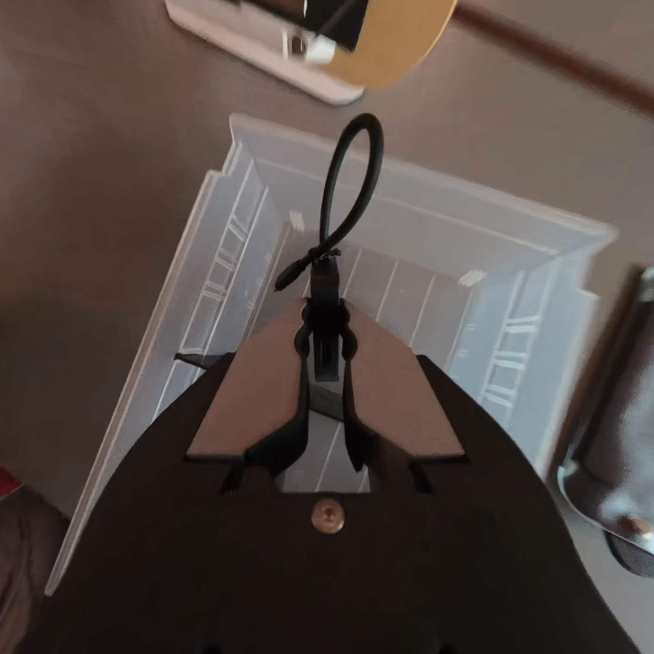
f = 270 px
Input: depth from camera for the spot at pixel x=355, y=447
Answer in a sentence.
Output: The depth of the spot at pixel x=355, y=447 is 7.5 centimetres.
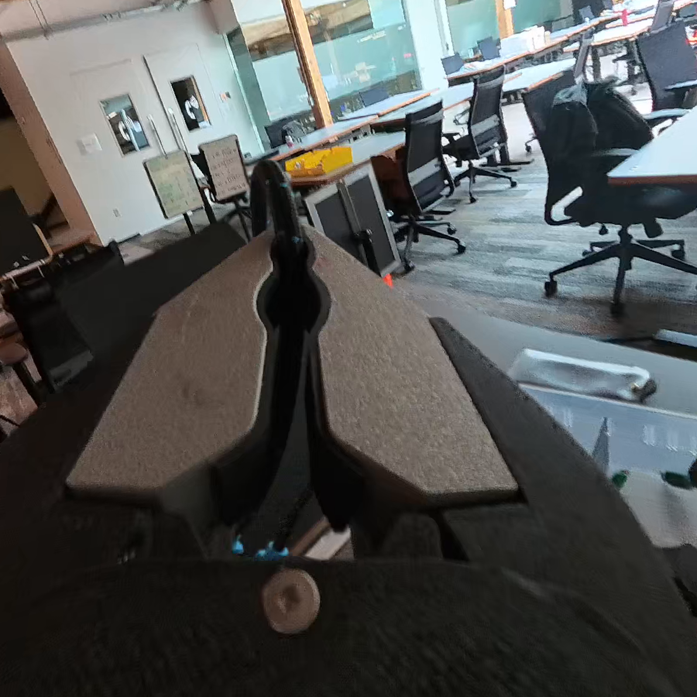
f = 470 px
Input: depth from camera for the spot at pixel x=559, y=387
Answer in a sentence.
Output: The depth of the spot at pixel x=559, y=387 is 86.8 centimetres.
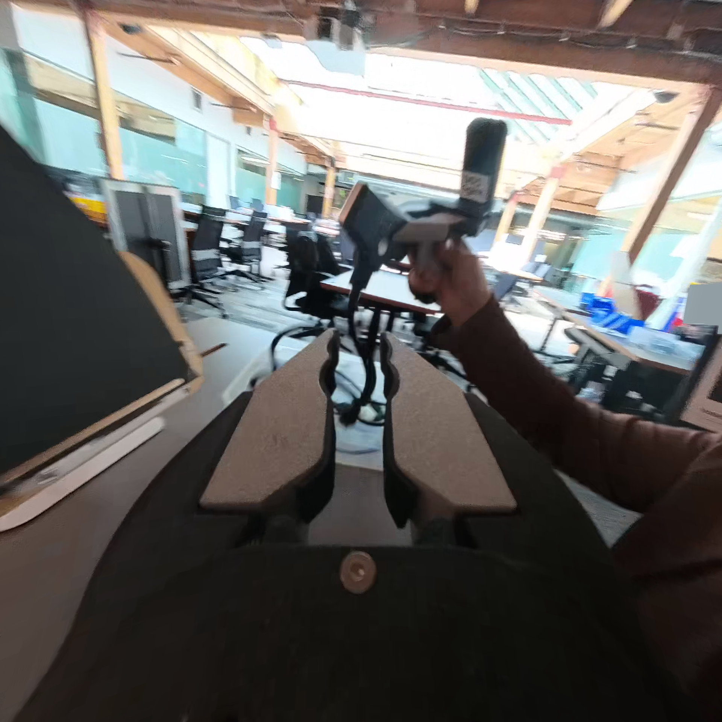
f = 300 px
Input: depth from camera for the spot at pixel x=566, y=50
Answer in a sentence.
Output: The depth of the spot at pixel x=566, y=50 is 306.2 centimetres.
